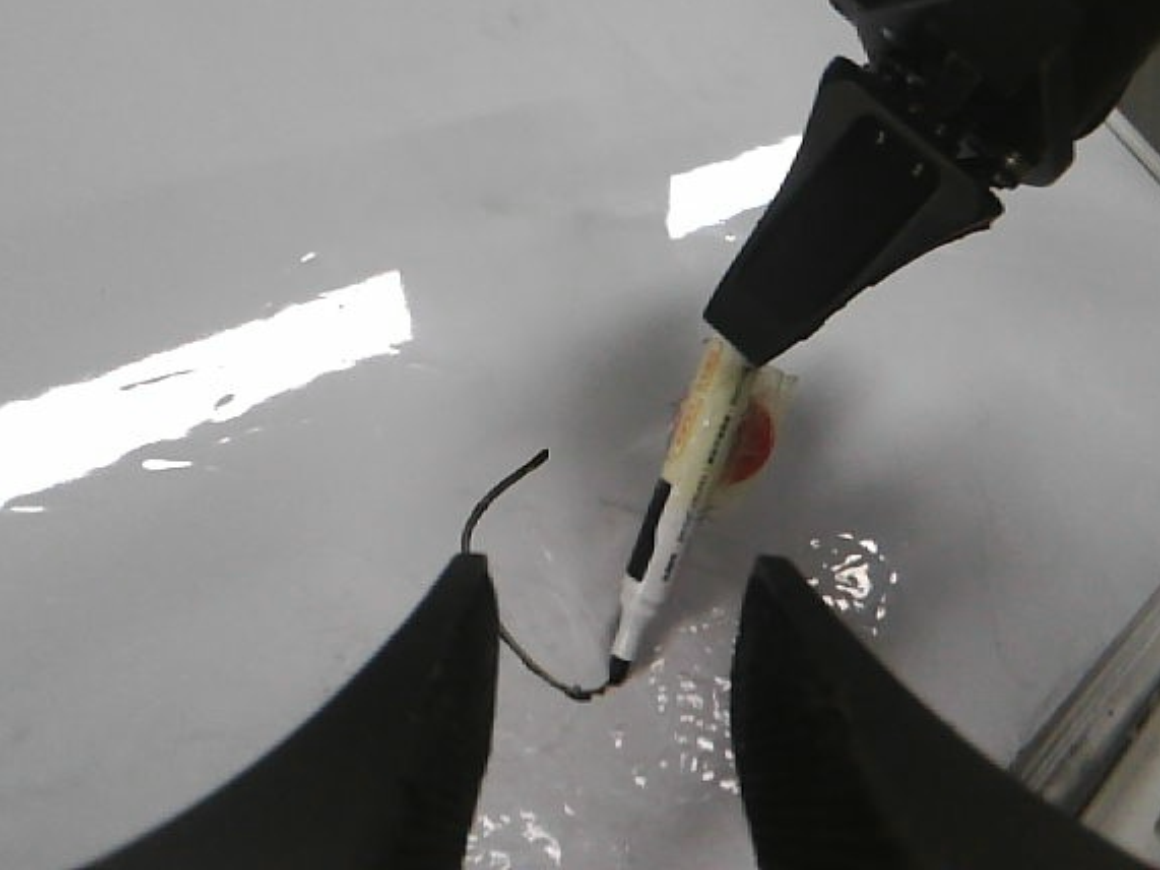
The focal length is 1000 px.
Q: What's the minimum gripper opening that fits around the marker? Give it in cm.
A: 1.4
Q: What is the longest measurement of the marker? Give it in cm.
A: 9.5
